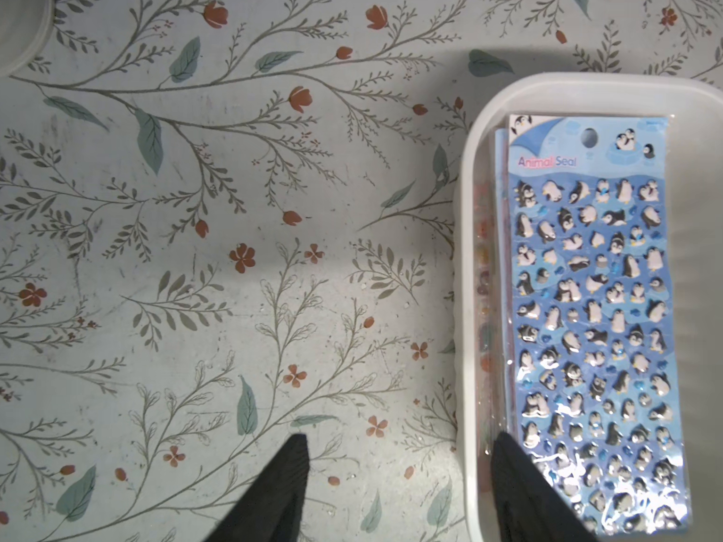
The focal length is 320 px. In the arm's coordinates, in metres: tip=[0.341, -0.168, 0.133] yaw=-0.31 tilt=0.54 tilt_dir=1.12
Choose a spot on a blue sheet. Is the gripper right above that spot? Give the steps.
Blue sheet: at (592, 330)
Going straight down, the gripper lands at: (383, 363)
Gap right in the image ≈ 0.111 m
Gap up in the image ≈ 0.025 m
Image right, in the arm's axes = (cos(yaw), sin(yaw)) = (cos(-0.31), sin(-0.31)) = (0.952, -0.305)
Image up, in the arm's axes = (-sin(yaw), cos(yaw)) = (0.305, 0.952)
Move = gap right × image right + gap up × image up = 0.111 × (0.952, -0.305) + 0.025 × (0.305, 0.952) = (0.113, -0.010) m
Target = tip + move = (0.341, -0.168) + (0.113, -0.010) = (0.454, -0.178) m
Length of the move = √(0.113² + (-0.010)²) = 0.113 m
Lined up (within 0.02 m)? 0.113 ≥ 0.02, so no
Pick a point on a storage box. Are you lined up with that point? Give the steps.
Storage box: at (718, 330)
Going straight down, the gripper lands at: (383, 363)
Gap right in the image ≈ 0.191 m
Gap up in the image ≈ 0.024 m
Image right, in the arm's axes = (cos(yaw), sin(yaw)) = (cos(-0.31), sin(-0.31)) = (0.952, -0.305)
Image up, in the arm's axes = (-sin(yaw), cos(yaw)) = (0.305, 0.952)
Move = gap right × image right + gap up × image up = 0.191 × (0.952, -0.305) + 0.024 × (0.305, 0.952) = (0.189, -0.035) m
Target = tip + move = (0.341, -0.168) + (0.189, -0.035) = (0.530, -0.203) m
Length of the move = √(0.189² + (-0.035)²) = 0.192 m
Lined up (within 0.02 m)? 0.192 ≥ 0.02, so no
